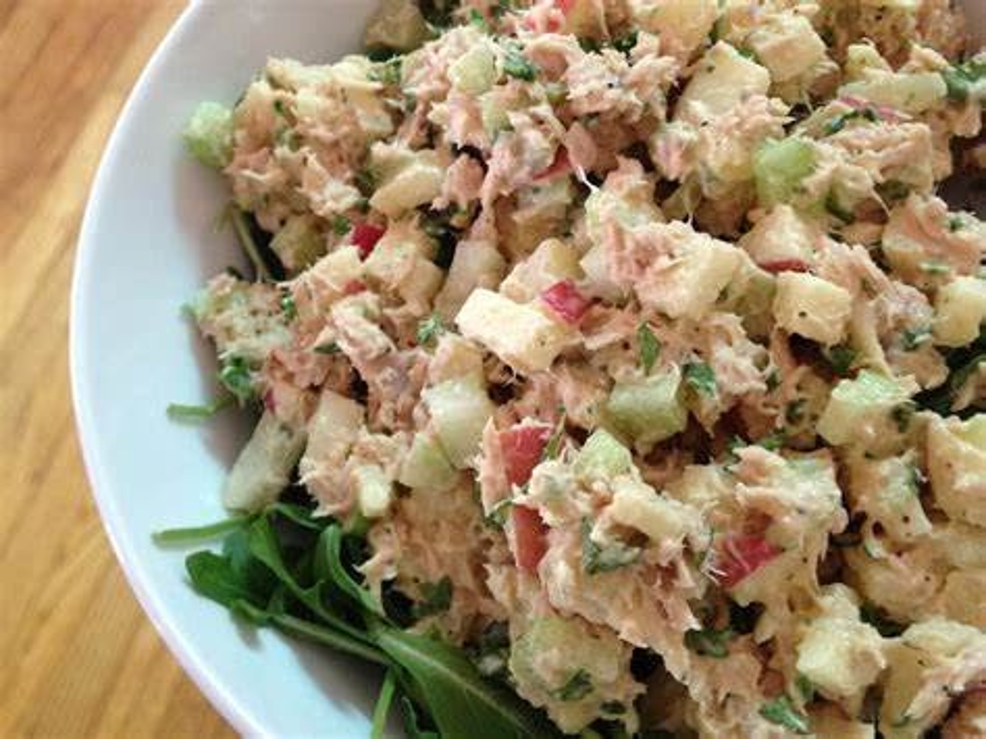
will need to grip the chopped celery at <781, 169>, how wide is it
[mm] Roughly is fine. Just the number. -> 10
